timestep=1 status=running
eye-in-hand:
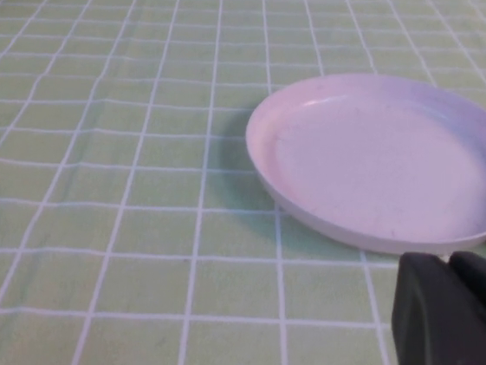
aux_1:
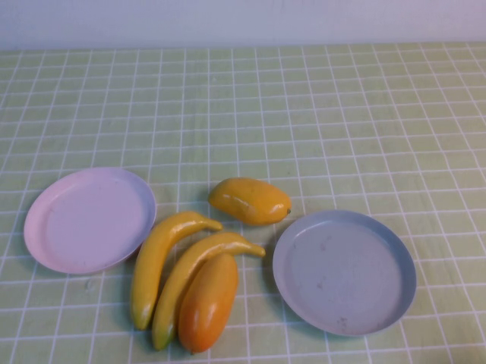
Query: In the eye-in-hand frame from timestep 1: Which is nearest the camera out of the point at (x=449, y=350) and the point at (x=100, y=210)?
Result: The point at (x=449, y=350)
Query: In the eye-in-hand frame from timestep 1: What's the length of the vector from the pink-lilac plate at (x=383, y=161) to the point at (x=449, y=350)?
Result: 11.8 inches
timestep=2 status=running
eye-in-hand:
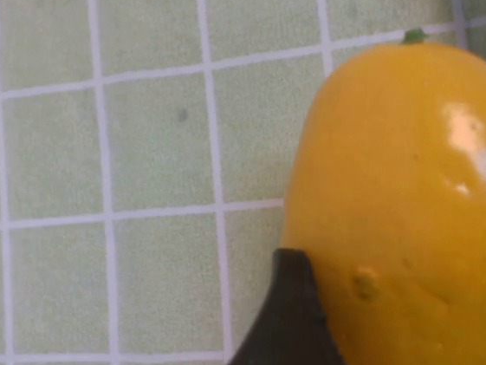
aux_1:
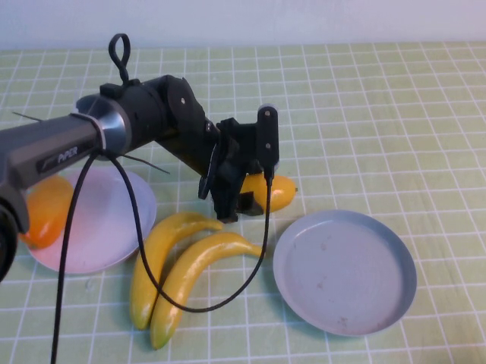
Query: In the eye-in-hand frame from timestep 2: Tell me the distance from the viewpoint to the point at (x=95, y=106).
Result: 7.1 inches
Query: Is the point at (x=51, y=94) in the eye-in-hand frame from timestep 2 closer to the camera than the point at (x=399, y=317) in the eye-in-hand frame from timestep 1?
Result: No
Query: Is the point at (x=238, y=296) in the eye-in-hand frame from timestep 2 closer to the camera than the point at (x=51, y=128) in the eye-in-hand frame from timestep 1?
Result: Yes
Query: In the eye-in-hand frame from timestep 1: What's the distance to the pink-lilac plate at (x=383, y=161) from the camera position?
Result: 14.2 inches
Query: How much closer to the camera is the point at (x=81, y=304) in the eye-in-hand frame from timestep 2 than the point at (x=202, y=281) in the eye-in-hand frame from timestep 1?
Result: 4.0 inches
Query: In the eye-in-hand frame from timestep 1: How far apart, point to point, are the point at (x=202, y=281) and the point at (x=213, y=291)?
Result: 0.4 inches
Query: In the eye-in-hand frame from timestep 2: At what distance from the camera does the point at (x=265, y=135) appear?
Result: 6.5 inches
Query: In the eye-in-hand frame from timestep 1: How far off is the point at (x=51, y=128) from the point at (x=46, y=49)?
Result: 5.3 inches
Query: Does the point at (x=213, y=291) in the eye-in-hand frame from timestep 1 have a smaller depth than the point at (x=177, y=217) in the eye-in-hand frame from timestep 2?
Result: No
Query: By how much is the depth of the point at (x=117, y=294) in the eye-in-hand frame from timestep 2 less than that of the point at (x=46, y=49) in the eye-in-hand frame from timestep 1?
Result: 12.2 inches
